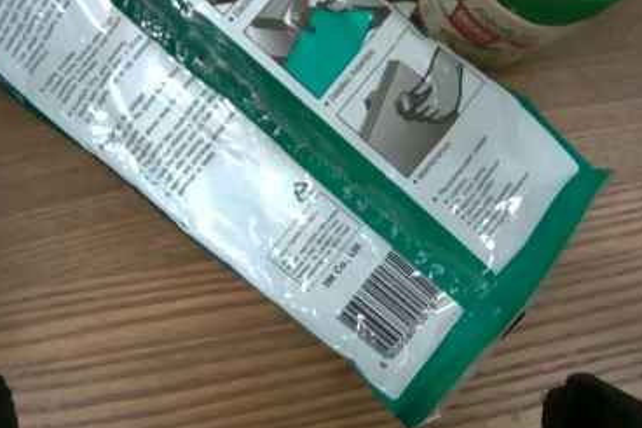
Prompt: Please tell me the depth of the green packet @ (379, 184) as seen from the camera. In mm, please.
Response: 224 mm

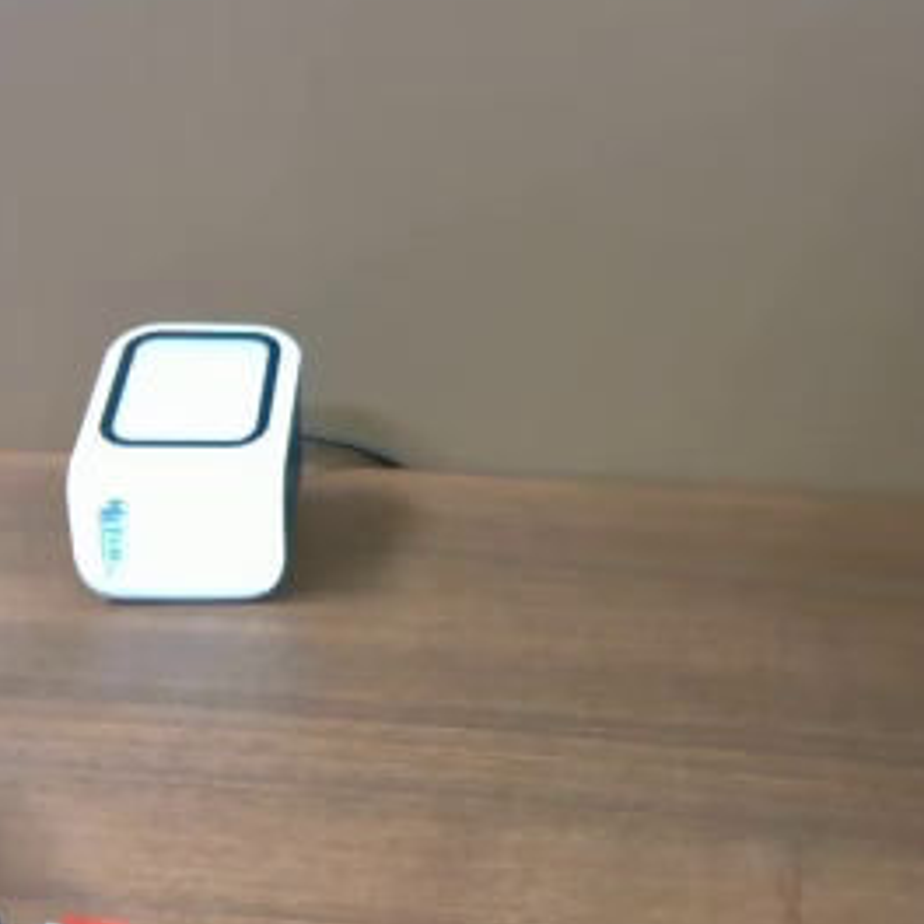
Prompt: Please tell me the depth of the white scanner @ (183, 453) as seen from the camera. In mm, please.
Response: 476 mm

